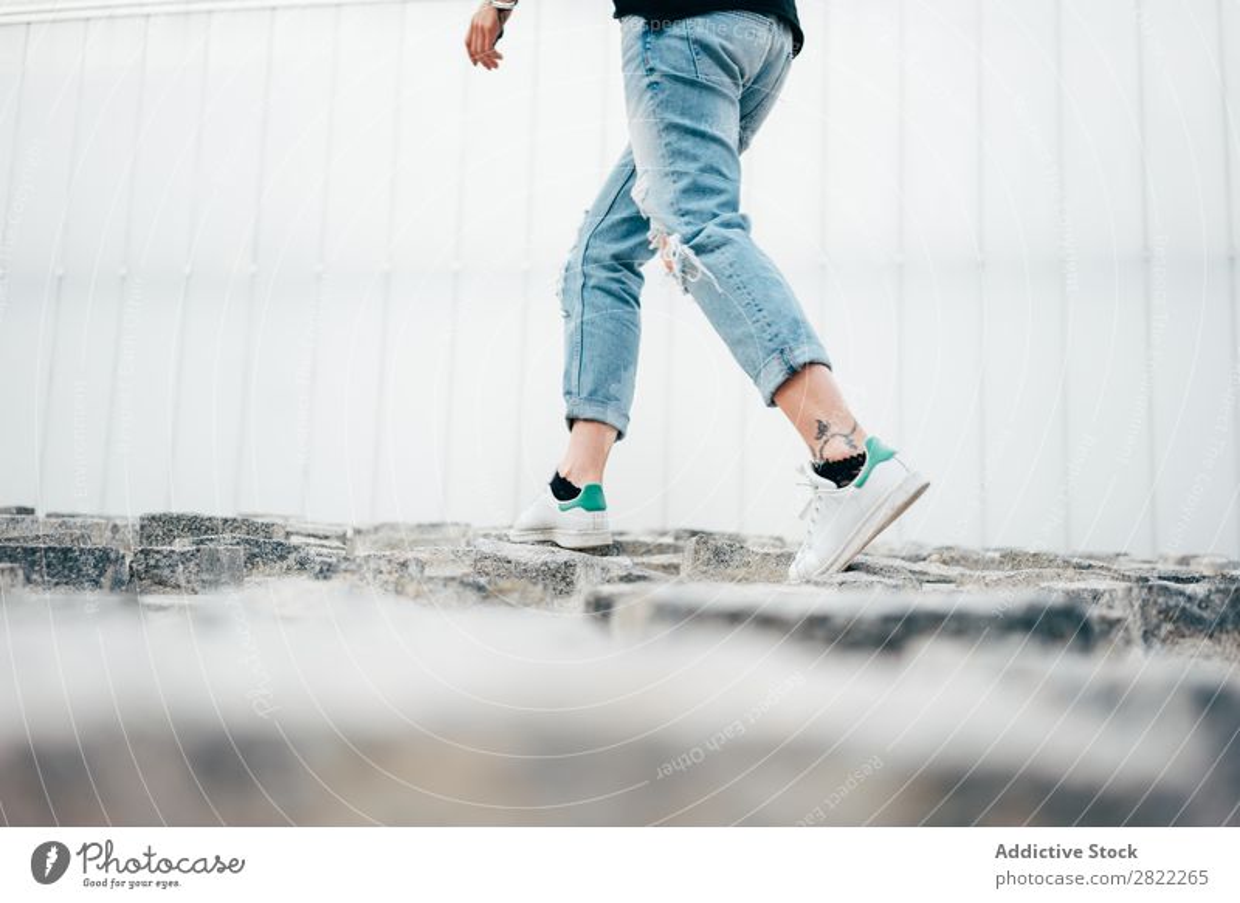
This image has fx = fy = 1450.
What's the depth to the white sneaker at column 853, row 510? Measure in metres. Digits only.
=> 2.30
how long the sneaker sole at column 874, row 522 in real life
Measure in metres. Digits only.
=> 0.27
I want to know how far the sneaker sole at column 874, row 522 is from the camera. Measure in metres. Digits only.
=> 2.30
Length of the white sneaker at column 853, row 510? Measure in metres. Digits only.
=> 0.26
